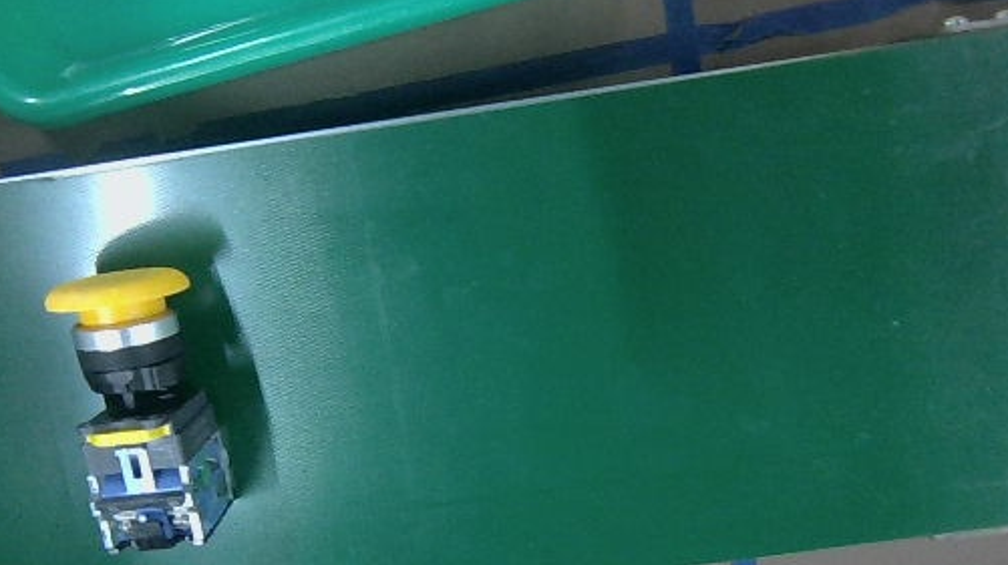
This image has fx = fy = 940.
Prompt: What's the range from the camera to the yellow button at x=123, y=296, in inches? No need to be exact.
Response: 10 inches

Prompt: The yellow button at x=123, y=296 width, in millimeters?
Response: 16 millimeters

